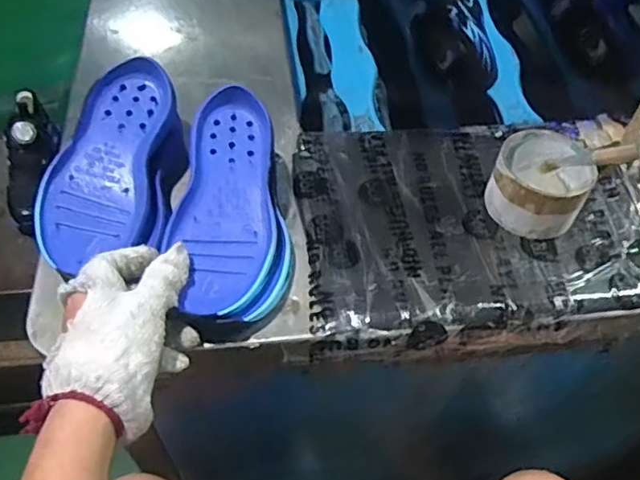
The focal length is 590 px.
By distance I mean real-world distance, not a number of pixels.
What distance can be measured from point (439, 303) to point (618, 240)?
183 mm

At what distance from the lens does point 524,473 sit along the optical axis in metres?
0.628

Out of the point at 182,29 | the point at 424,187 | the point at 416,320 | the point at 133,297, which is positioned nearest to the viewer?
the point at 133,297

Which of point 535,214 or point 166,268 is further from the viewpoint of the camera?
point 535,214

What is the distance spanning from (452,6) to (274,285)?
521 mm

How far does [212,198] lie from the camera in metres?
0.488

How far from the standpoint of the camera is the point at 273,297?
467 millimetres

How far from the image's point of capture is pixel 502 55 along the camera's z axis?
767 millimetres

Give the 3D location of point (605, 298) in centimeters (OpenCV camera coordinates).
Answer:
(24.0, 4.9, 49.2)

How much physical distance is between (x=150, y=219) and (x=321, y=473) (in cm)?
54.9

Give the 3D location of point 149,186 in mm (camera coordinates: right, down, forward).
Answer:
(-145, -45, 503)

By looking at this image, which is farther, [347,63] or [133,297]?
[347,63]

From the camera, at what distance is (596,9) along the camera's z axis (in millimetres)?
779

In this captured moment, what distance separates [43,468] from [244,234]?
22.0 centimetres

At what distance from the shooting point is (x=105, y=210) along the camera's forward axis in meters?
0.491

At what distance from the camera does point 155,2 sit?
74.5 centimetres

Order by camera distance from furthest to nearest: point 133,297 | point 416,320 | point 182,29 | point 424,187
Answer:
1. point 182,29
2. point 424,187
3. point 416,320
4. point 133,297

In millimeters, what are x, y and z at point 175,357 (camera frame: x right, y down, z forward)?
(-103, 84, 420)

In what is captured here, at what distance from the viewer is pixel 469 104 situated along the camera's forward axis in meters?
0.735

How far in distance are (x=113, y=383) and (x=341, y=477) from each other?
635 millimetres

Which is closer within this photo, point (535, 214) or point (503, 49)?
point (535, 214)

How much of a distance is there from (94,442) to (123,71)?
0.333 meters

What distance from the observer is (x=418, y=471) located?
968mm
